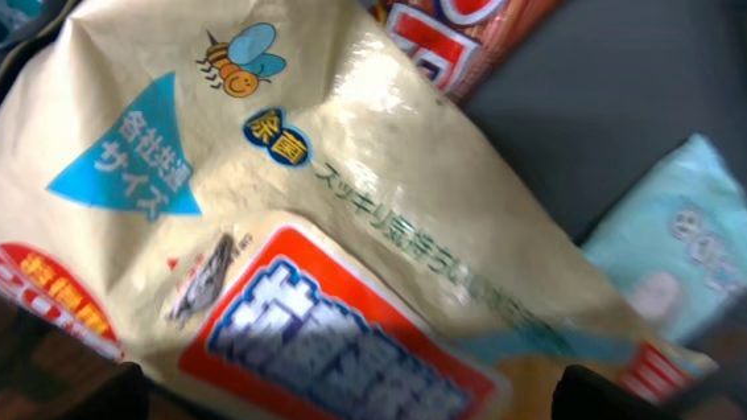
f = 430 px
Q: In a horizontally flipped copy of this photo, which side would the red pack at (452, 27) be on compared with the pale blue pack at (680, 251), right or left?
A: right
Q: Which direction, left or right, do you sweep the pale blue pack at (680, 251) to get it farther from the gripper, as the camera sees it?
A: right
